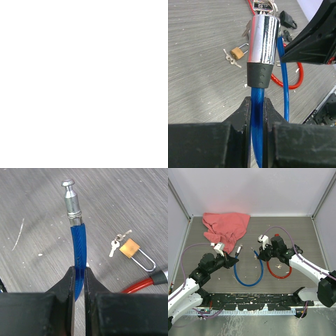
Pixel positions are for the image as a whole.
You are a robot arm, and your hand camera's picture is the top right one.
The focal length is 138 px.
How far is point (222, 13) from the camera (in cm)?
39.3
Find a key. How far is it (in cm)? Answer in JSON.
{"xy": [263, 6], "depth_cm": 11.6}
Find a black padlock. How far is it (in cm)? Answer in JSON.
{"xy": [287, 19], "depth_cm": 52.8}
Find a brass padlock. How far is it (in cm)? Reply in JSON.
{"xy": [237, 52], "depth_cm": 36.4}
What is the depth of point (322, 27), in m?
0.203
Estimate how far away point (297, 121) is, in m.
0.427
